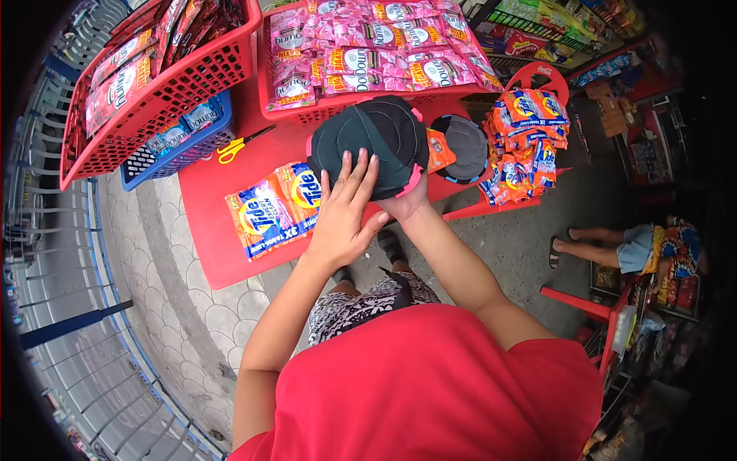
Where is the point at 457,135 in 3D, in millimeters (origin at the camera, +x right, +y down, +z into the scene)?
(221, -223, 505)

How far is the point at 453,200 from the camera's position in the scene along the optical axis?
127.5cm

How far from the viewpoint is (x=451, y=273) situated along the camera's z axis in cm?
30.7

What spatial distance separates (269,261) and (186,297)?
1170 millimetres

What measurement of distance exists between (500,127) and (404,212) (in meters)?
0.641

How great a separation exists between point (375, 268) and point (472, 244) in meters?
0.585

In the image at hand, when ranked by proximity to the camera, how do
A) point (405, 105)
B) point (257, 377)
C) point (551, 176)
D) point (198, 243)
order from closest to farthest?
point (257, 377) → point (405, 105) → point (198, 243) → point (551, 176)

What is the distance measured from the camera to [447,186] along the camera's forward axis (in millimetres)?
518

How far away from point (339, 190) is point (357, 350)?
0.188m

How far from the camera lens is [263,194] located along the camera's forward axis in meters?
0.452

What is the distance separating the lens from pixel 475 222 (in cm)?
126.3

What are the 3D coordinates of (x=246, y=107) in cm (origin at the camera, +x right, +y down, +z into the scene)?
(-29.3, -29.9, 47.4)

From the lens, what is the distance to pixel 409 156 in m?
0.284

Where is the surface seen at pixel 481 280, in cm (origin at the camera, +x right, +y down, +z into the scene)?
(16.2, 7.2, 29.8)

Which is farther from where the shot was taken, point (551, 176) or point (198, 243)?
point (551, 176)

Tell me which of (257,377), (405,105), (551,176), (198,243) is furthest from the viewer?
(551,176)

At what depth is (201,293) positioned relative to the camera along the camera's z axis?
1.108m

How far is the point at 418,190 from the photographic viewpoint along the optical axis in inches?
11.67

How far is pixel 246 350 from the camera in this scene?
10.09 inches

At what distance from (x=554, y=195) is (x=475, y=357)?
1.839 meters

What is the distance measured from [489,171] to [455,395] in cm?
54.0

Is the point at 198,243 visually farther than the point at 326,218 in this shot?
Yes
